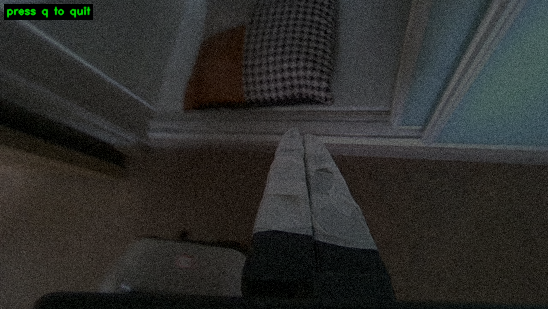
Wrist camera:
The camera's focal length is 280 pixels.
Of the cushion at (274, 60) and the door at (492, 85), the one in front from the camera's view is the door.
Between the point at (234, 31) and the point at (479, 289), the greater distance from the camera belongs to the point at (234, 31).
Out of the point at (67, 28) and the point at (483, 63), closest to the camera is the point at (483, 63).
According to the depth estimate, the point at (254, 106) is 74.4 cm from the camera.
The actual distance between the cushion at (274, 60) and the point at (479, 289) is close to 71.0 cm.
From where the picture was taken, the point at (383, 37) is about 75.1 cm away.
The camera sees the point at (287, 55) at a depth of 67.1 cm.
